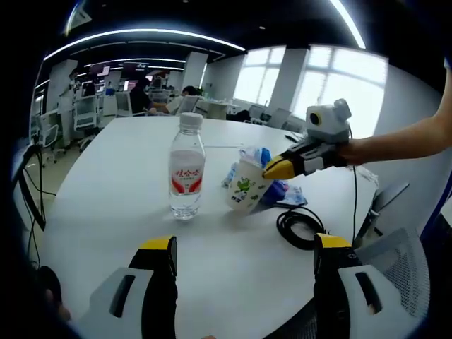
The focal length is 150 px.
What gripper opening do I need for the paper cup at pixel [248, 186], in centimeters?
6.0 cm

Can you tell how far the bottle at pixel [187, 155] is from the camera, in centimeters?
19.1 cm

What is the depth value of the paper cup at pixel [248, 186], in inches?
9.8 in

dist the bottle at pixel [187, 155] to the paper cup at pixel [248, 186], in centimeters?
11.3 cm

